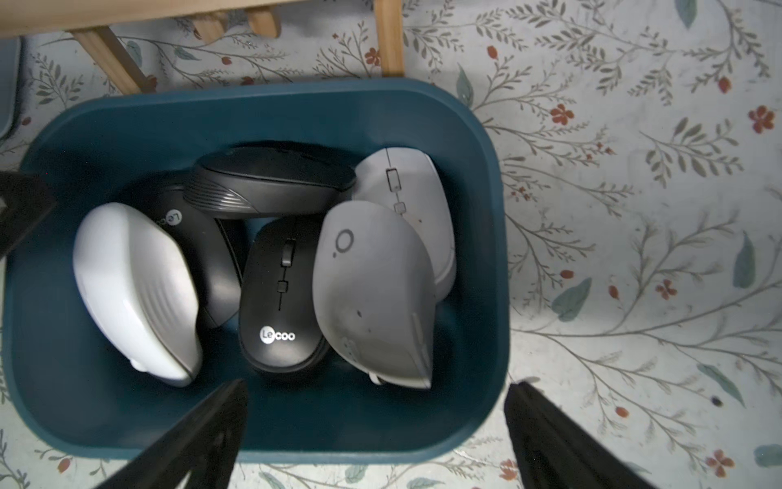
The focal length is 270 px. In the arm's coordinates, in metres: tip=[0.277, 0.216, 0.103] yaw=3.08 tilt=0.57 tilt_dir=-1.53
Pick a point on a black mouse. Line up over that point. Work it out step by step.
Black mouse: pixel (283, 343)
Where the gripper would land: (386, 366)
Error right in the image ≈ -0.061 m
Error up in the image ≈ 0.000 m
Image right, in the arm's axes = (cos(yaw), sin(yaw)) = (cos(3.08), sin(3.08)) = (-0.998, 0.062)
Image up, in the arm's axes = (-sin(yaw), cos(yaw)) = (-0.062, -0.998)
Move = error right · image right + error up · image up = -0.061 · (-0.998, 0.062) + 0.000 · (-0.062, -0.998) = (0.061, -0.004) m
Goal = tip + move = (0.277, 0.216) + (0.061, -0.004) = (0.338, 0.212) m
Length of the move = √(0.061² + (-0.004)²) = 0.061 m
Lined up to begin with (within 0.02 m)? 0.061 ≥ 0.02, so no
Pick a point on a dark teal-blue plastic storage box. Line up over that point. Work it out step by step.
Dark teal-blue plastic storage box: pixel (96, 408)
Where the gripper would land: (386, 366)
Error right in the image ≈ -0.152 m
Error up in the image ≈ -0.028 m
Image right, in the arm's axes = (cos(yaw), sin(yaw)) = (cos(3.08), sin(3.08)) = (-0.998, 0.062)
Image up, in the arm's axes = (-sin(yaw), cos(yaw)) = (-0.062, -0.998)
Move = error right · image right + error up · image up = -0.152 · (-0.998, 0.062) + (-0.028) · (-0.062, -0.998) = (0.153, 0.019) m
Goal = tip + move = (0.277, 0.216) + (0.153, 0.019) = (0.430, 0.235) m
Length of the move = √(0.153² + 0.019²) = 0.154 m
Lined up to begin with (within 0.02 m)? 0.154 ≥ 0.02, so no
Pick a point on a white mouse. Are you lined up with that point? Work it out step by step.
White mouse: pixel (137, 289)
Where the gripper would land: (386, 366)
Error right in the image ≈ -0.129 m
Error up in the image ≈ 0.030 m
Image right, in the arm's axes = (cos(yaw), sin(yaw)) = (cos(3.08), sin(3.08)) = (-0.998, 0.062)
Image up, in the arm's axes = (-sin(yaw), cos(yaw)) = (-0.062, -0.998)
Move = error right · image right + error up · image up = -0.129 · (-0.998, 0.062) + 0.030 · (-0.062, -0.998) = (0.127, -0.038) m
Goal = tip + move = (0.277, 0.216) + (0.127, -0.038) = (0.404, 0.178) m
Length of the move = √(0.127² + (-0.038)²) = 0.133 m
Lined up (within 0.02 m)? 0.133 ≥ 0.02, so no
